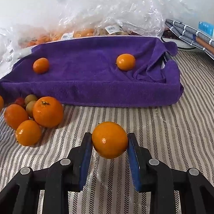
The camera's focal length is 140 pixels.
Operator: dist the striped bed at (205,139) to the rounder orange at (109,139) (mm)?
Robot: Approximately 127 mm.
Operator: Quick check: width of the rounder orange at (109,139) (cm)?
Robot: Approximately 3 cm.
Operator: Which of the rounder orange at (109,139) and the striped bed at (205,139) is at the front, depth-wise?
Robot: The rounder orange.
